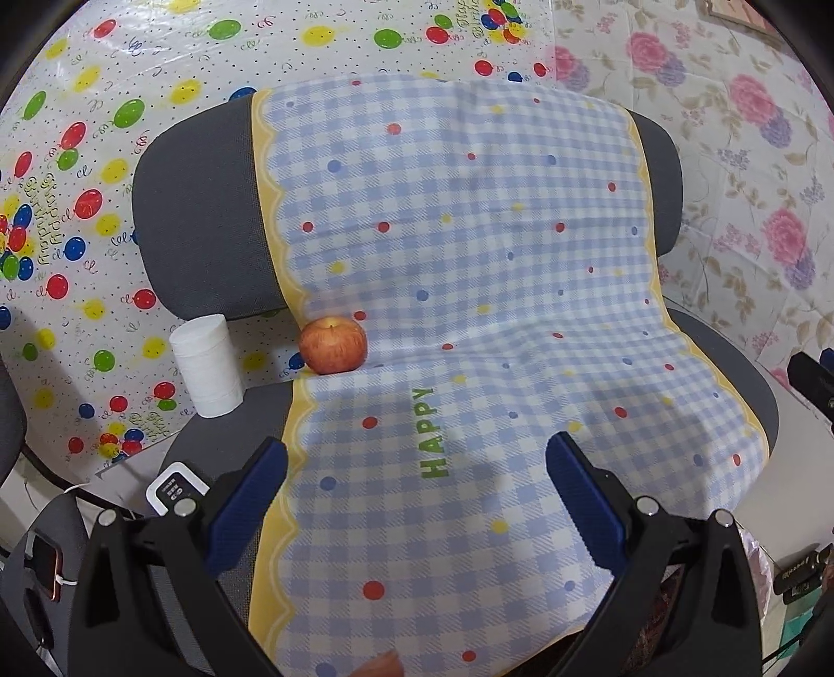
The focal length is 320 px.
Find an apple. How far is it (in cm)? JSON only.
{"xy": [334, 344], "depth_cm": 35.3}
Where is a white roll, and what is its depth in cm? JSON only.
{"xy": [201, 344], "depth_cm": 28.7}
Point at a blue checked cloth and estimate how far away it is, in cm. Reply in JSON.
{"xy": [479, 220], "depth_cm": 35.9}
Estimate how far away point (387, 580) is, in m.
0.189
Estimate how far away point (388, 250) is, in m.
0.348
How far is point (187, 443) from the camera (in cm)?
28.8
